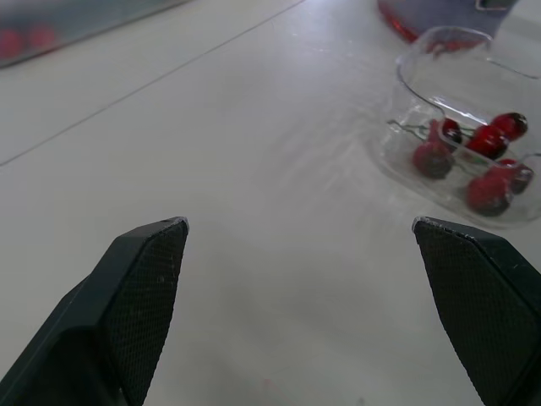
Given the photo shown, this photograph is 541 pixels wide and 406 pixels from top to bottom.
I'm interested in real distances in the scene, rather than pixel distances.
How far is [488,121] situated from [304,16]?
271mm

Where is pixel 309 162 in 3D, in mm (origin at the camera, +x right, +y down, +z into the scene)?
(32, -33, 274)

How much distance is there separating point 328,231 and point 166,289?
163mm

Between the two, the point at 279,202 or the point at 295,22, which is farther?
the point at 295,22

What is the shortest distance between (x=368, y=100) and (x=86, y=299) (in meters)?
0.333

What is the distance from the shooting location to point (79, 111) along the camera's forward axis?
283 mm

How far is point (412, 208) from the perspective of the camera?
25.5 cm

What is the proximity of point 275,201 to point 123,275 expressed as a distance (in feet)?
0.603

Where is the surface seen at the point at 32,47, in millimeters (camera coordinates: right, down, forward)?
(-229, -150, 316)

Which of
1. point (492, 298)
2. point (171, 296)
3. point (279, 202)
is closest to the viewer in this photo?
point (492, 298)

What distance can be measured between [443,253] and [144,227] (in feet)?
0.258

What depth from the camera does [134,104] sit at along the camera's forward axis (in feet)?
0.971

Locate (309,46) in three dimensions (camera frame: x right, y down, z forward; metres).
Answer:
(0.047, -0.190, 0.399)

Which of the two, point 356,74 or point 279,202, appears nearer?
point 279,202

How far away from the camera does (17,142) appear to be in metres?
0.253

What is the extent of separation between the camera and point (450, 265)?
0.270 ft

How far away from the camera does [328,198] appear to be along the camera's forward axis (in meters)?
0.253

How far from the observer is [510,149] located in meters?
0.309

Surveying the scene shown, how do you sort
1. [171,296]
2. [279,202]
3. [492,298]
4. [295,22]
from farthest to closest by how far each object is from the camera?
[295,22] > [279,202] > [171,296] > [492,298]

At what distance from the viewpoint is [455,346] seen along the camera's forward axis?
7.9cm

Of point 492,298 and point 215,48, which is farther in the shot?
point 215,48

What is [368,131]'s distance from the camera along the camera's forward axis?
0.308 meters

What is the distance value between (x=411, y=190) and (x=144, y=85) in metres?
0.261
